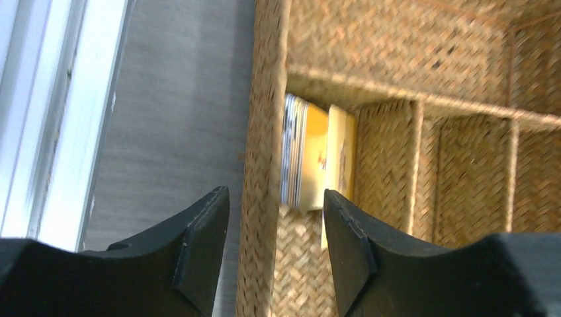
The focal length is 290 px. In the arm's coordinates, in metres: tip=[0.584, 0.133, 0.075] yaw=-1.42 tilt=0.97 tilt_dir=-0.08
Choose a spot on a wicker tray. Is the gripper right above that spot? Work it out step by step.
Wicker tray: pixel (440, 69)
Spot straight below the gripper: (274, 194)
Error right in the picture ~ 0.162 m
Error up in the picture ~ 0.102 m
Picture right, in the arm's axes = (cos(yaw), sin(yaw)) = (cos(-1.42), sin(-1.42)) = (0.150, -0.989)
Picture up, in the arm's axes = (-sin(yaw), cos(yaw)) = (0.989, 0.150)
Move = error right * picture right + error up * picture up = 0.162 * (0.150, -0.989) + 0.102 * (0.989, 0.150) = (0.125, -0.145) m
Target = tip + move = (0.584, 0.133) + (0.125, -0.145) = (0.709, -0.012) m
Length of the move = sqrt(0.125**2 + (-0.145)**2) = 0.191 m
Lined up (within 0.02 m)? 0.191 >= 0.02, so no
